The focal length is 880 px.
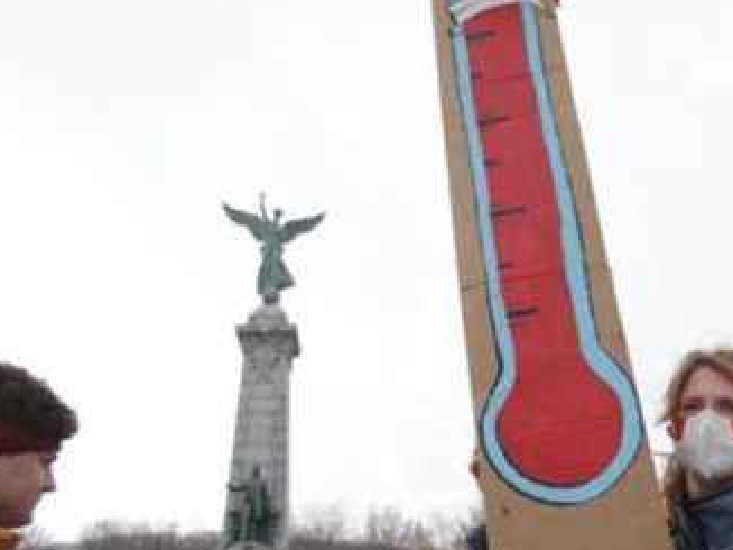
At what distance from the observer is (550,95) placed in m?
2.89

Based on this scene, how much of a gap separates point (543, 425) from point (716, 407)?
17.6 inches

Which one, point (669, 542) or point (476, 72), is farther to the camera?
point (476, 72)

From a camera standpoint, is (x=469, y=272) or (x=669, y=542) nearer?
(x=669, y=542)

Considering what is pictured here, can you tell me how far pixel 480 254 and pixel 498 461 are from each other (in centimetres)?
64

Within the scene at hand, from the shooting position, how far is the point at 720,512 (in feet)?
7.08

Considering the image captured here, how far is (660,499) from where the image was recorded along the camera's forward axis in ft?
7.18

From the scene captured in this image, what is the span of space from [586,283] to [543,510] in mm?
705

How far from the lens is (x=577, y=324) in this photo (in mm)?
2548

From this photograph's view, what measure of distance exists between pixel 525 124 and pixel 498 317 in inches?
26.1

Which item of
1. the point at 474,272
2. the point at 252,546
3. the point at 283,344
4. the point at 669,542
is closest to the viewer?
the point at 669,542

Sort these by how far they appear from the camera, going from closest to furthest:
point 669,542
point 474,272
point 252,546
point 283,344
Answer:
point 669,542 < point 474,272 < point 252,546 < point 283,344

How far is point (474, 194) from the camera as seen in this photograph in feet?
9.13

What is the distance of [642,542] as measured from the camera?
212cm

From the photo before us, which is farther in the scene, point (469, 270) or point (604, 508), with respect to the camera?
point (469, 270)

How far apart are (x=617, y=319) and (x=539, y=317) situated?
230mm

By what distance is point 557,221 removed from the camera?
8.81 feet

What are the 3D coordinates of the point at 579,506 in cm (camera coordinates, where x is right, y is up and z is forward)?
(55, -60, 224)

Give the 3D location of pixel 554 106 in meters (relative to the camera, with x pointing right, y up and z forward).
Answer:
(0.60, 0.53, 2.87)

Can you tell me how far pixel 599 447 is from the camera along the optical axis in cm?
233

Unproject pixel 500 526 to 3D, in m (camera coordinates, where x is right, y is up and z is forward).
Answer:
(0.36, -0.66, 2.27)

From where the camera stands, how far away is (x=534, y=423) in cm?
242

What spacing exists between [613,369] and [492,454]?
43 centimetres
